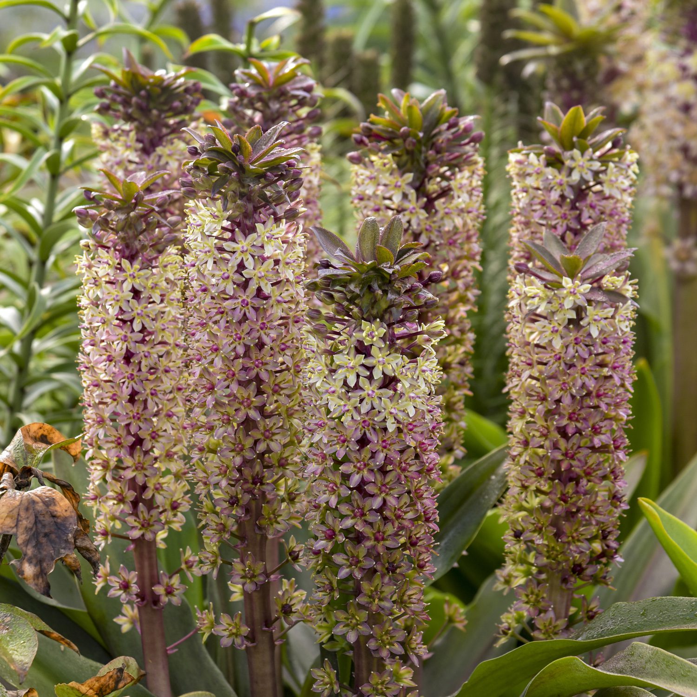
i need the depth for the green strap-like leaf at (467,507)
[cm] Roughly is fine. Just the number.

84

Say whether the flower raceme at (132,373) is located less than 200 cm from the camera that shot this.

yes

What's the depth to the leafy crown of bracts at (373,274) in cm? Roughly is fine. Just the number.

65

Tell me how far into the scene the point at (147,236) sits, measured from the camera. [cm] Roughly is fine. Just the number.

70

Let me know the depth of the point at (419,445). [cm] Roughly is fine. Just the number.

67

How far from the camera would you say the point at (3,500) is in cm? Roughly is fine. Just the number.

66

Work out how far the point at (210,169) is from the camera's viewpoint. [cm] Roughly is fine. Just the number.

68

